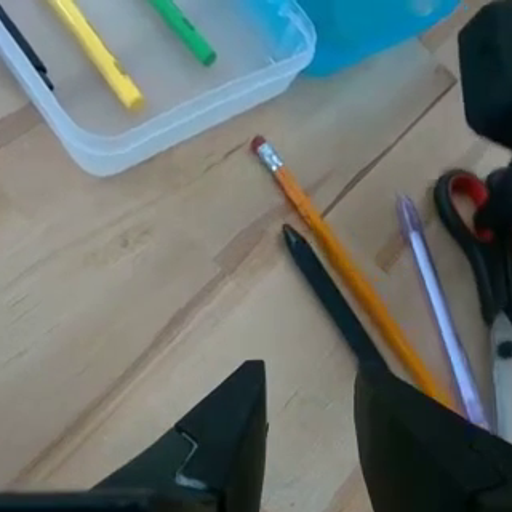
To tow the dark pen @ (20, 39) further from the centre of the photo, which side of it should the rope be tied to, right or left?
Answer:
left
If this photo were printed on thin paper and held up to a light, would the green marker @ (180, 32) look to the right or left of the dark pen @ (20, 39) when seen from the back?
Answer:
left
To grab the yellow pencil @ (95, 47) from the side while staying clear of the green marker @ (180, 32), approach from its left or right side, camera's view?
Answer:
left
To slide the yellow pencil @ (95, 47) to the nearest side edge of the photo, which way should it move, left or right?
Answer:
left
